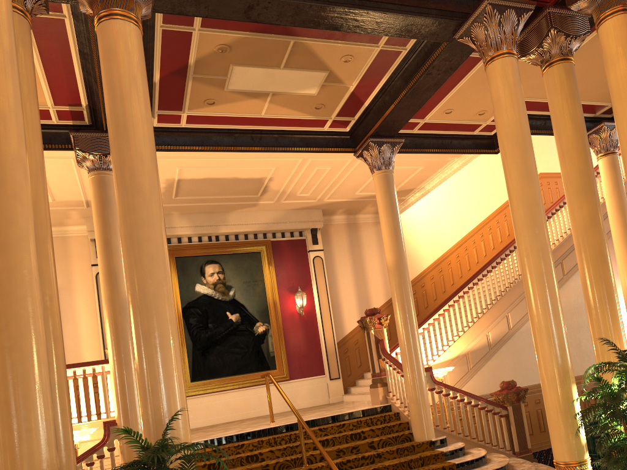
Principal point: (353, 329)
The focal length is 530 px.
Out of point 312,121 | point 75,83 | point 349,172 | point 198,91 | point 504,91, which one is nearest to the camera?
point 504,91

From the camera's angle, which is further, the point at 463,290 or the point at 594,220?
the point at 463,290

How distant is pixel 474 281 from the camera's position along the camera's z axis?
10.7 m

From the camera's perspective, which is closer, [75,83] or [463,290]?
[75,83]

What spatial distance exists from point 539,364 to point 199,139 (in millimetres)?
5986

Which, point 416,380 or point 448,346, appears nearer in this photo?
point 416,380

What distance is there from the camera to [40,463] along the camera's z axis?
3046mm

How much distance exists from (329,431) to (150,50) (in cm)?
584

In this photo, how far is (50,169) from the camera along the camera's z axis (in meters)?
8.82

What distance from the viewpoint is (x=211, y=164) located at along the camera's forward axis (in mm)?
9634

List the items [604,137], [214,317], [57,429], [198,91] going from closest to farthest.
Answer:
[57,429]
[198,91]
[604,137]
[214,317]

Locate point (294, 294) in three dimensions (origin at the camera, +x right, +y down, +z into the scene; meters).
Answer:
(-1.48, -0.85, 12.81)

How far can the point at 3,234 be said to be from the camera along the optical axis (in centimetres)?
310

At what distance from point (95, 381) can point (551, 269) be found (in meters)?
9.71

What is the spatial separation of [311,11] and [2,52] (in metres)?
3.17

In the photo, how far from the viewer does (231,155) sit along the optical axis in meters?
9.41

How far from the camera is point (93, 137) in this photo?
7.04 m

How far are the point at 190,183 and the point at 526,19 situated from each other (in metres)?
6.80

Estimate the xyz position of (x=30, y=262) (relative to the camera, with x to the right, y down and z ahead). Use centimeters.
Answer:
(-196, -41, 320)

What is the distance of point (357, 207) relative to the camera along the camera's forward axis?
1354cm

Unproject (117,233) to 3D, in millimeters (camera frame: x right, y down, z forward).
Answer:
(-3208, -1294, 7148)

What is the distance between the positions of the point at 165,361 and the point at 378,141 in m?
5.87

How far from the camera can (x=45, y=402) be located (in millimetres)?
3144
